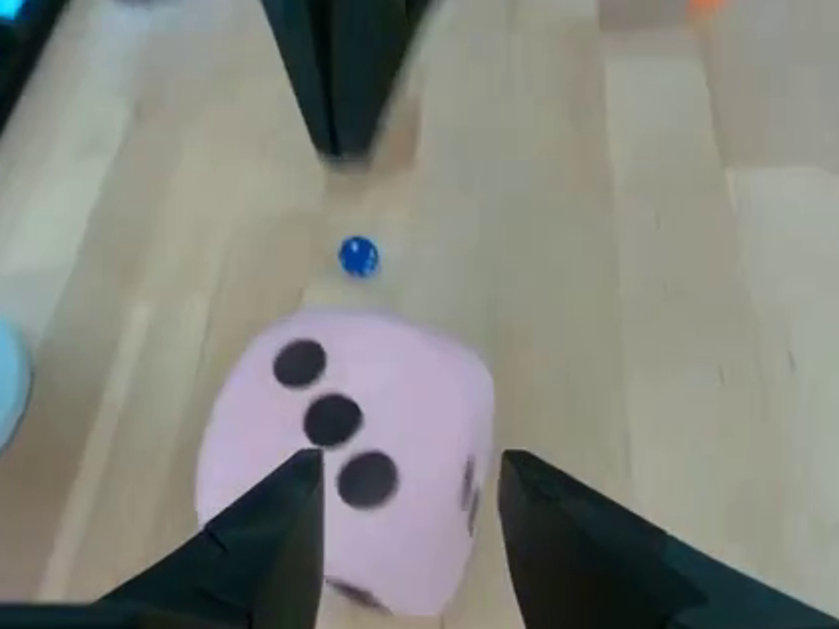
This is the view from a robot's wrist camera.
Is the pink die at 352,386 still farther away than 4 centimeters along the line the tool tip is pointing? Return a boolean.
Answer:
True
